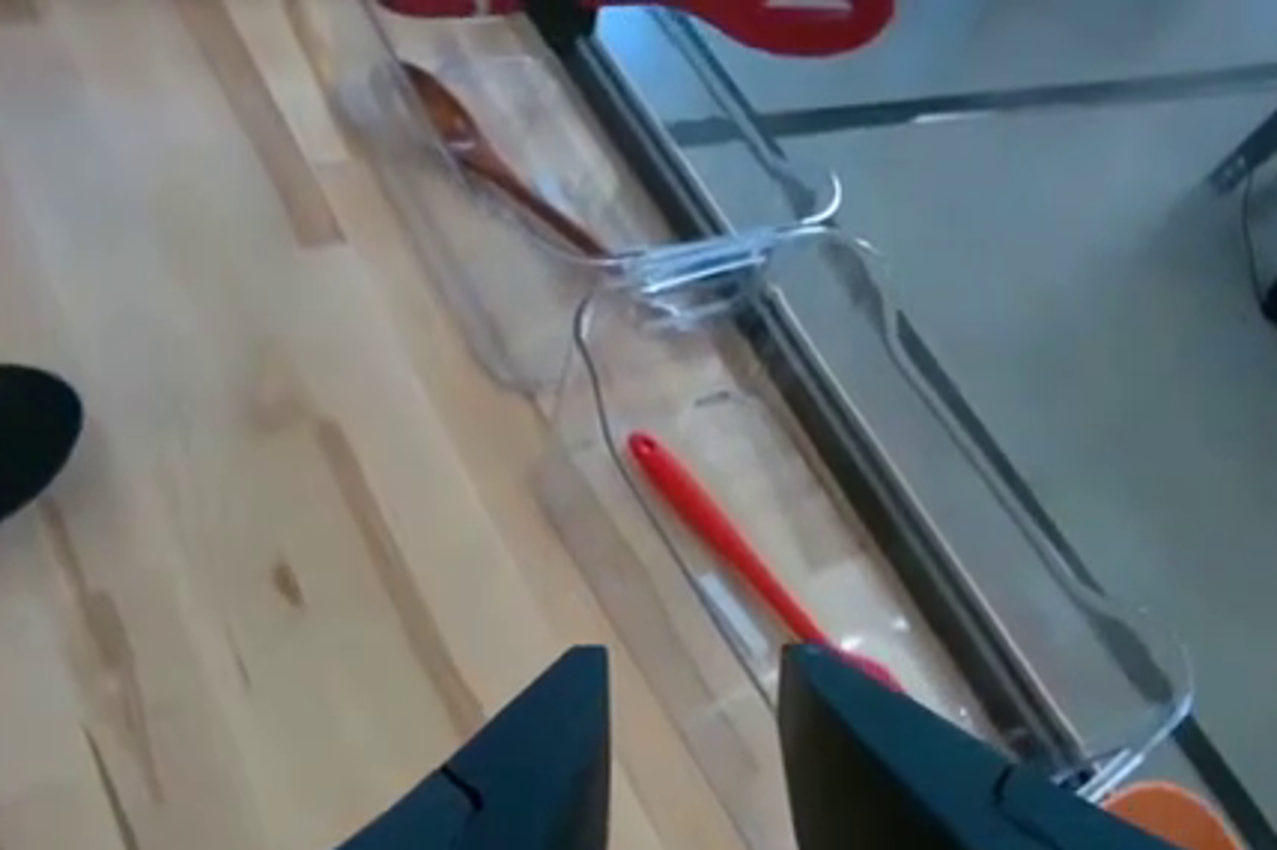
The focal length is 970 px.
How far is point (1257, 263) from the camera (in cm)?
260.0
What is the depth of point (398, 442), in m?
0.437
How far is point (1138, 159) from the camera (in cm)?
267.9
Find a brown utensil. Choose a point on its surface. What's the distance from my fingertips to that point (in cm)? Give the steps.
Where the fingertips would meet: at (717, 700), depth ~ 10.9 cm
Brown utensil: at (452, 120), depth ~ 54.2 cm
Forward = object depth - fingertip depth = 54.2 - 10.9 = 43.3 cm
Right of the fingertips ~ -10.6 cm
Down from the fingertips ~ -25.1 cm
Distance = sqrt(forward**2 + right**2 + down**2) = sqrt(43.3**2 + (-10.6)**2 + (-25.1)**2) = 51.2 cm
